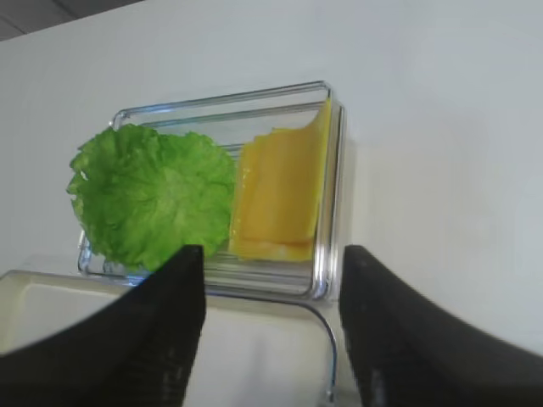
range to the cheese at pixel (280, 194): 286 millimetres
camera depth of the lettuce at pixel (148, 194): 342 millimetres
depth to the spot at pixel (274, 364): 293 millimetres
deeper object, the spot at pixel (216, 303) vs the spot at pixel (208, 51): the spot at pixel (208, 51)
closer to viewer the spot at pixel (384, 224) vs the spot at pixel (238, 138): the spot at pixel (384, 224)
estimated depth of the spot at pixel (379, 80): 331 millimetres
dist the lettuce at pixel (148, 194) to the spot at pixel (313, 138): 152 millimetres
